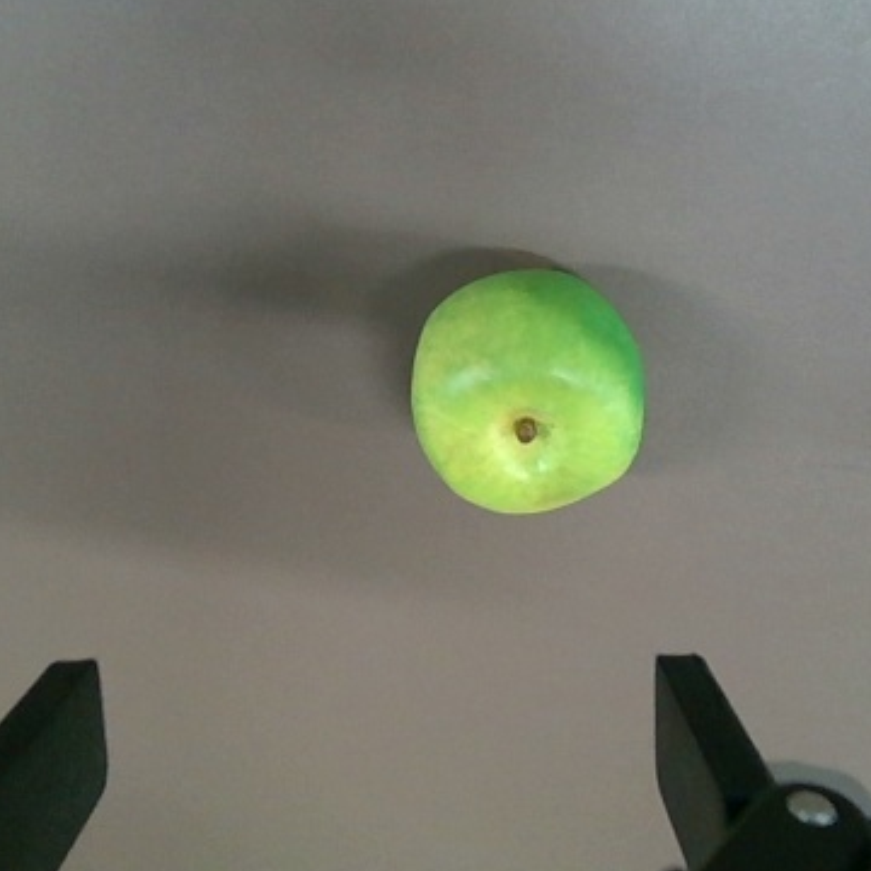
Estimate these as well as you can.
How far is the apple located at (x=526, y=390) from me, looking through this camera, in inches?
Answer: around 11.6 in
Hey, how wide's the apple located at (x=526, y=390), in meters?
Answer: around 0.076 m
